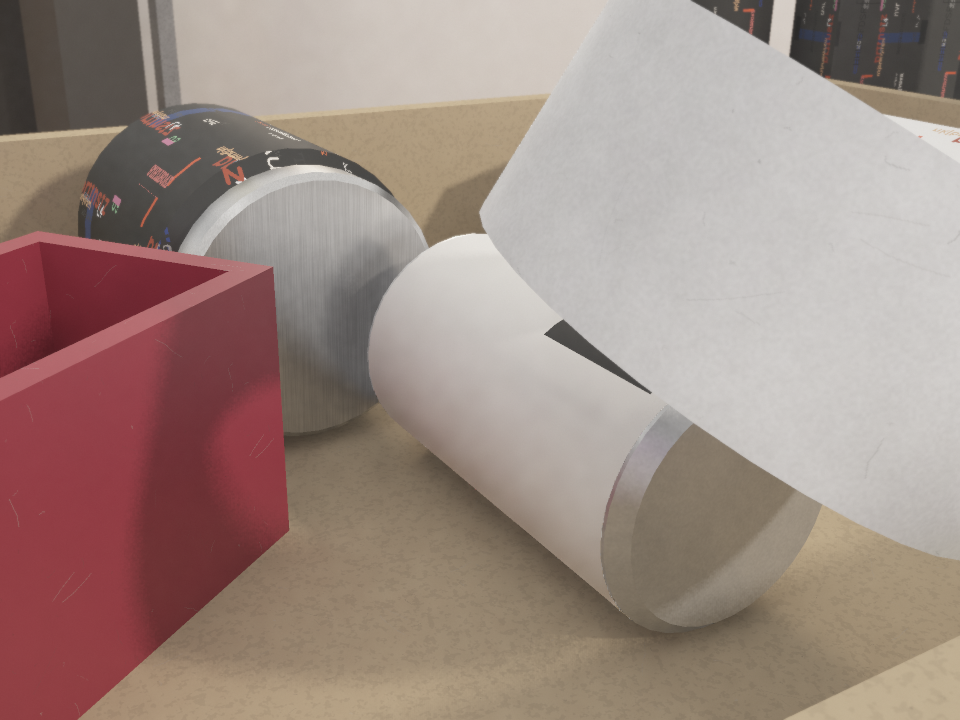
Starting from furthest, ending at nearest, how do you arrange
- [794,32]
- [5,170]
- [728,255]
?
[794,32]
[5,170]
[728,255]

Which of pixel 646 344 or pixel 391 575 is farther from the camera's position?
pixel 391 575

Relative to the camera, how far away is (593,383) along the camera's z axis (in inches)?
9.25

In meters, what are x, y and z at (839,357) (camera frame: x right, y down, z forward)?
(0.049, 0.000, 0.146)

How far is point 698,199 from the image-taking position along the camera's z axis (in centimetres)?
15.0

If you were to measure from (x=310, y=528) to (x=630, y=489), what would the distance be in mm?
105

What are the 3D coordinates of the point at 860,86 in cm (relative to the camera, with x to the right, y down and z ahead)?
(20.4, -14.7, 57.4)

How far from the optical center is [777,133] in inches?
5.69

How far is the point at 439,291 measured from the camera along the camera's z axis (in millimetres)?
291

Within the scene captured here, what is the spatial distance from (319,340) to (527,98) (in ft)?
0.798

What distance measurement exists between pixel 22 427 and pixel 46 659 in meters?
0.048

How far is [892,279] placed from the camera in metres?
0.142

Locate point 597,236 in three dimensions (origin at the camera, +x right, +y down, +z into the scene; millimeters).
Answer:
(17, -18, 159)

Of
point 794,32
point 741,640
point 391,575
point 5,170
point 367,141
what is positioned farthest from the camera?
point 794,32

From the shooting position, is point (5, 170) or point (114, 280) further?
point (5, 170)

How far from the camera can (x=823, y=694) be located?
22.9 centimetres

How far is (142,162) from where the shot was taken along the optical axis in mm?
345

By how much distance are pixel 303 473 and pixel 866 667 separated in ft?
0.532

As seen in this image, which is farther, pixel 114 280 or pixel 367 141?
pixel 367 141

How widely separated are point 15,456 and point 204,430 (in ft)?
0.184

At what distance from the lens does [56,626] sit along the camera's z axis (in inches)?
8.18

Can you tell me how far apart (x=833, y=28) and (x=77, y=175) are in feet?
1.371

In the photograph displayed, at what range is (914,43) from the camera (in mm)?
623
